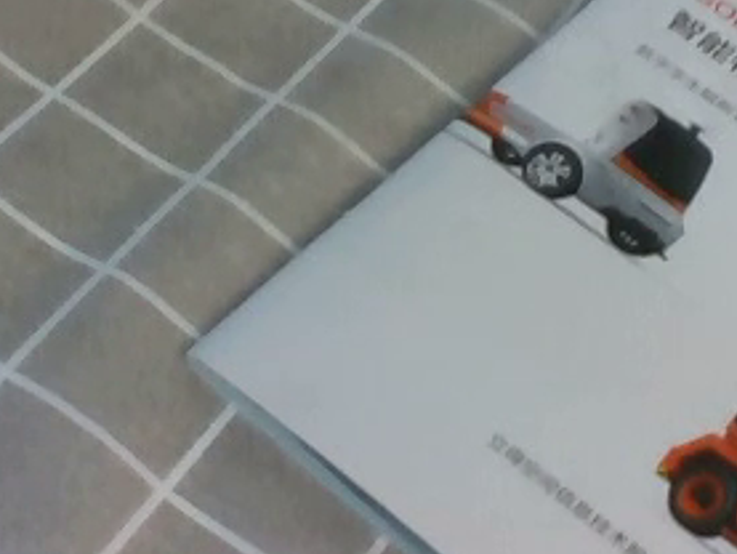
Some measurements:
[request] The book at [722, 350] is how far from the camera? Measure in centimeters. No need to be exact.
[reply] 43
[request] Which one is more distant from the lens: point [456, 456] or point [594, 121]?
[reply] point [594, 121]
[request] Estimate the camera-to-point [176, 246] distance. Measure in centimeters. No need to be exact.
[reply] 42
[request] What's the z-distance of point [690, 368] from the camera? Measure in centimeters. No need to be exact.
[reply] 43
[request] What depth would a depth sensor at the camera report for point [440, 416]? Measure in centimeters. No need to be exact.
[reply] 40
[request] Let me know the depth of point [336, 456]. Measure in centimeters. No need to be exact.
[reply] 39
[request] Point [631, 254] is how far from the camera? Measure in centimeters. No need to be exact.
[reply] 45
